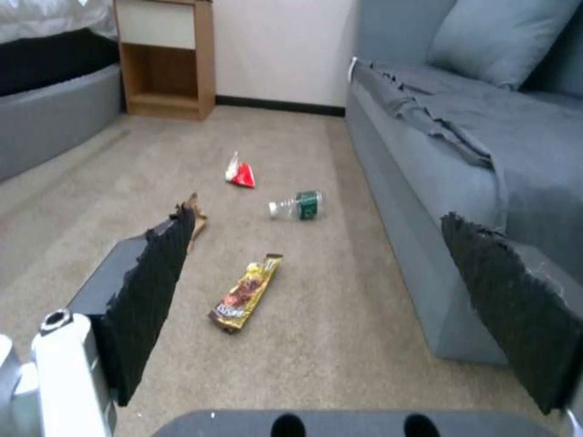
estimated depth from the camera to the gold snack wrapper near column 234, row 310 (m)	0.623
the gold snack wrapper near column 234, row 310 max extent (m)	0.204
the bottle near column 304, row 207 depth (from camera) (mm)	908
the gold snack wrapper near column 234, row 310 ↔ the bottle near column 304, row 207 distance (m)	0.370
